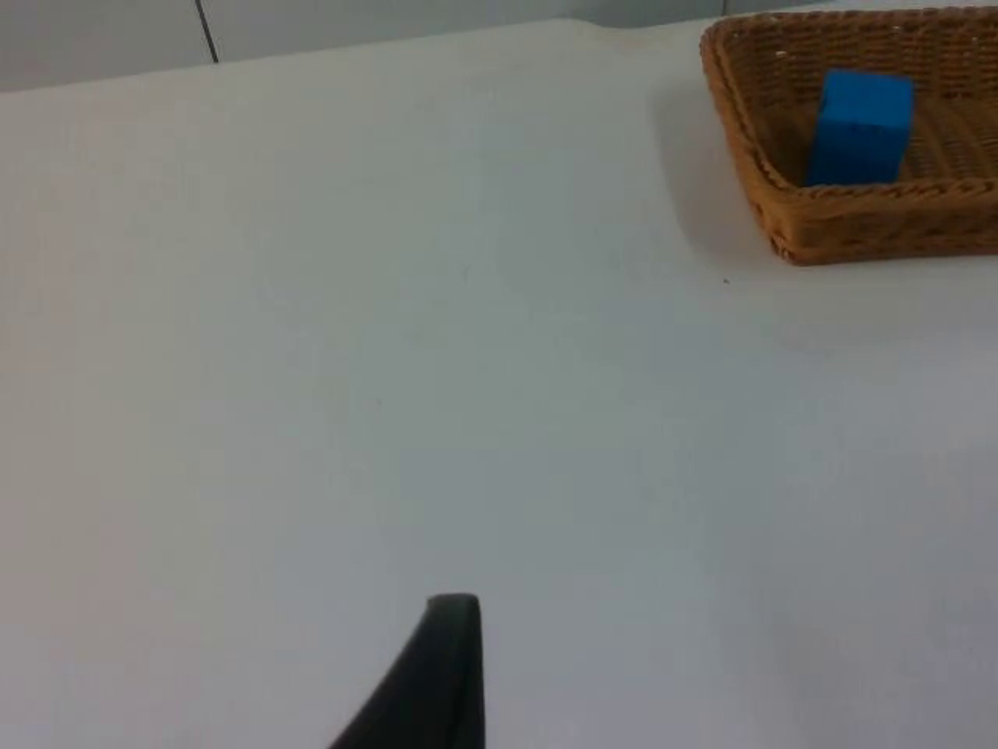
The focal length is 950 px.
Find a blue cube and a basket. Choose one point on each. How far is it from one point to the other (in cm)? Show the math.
Blue cube: pixel (867, 108), depth ≈ 53.8 cm
Basket: pixel (767, 63), depth ≈ 62.3 cm
Difference in the image plane ≈ 6.3 cm
Depth difference = 62.3 − 53.8 = 8.5 cm
Distance = √(difference in the image plane² + depth difference²) = √(6.3² + 8.5²) = 10.6 cm
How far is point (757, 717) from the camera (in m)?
0.387
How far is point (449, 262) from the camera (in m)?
0.570
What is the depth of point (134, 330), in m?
0.542
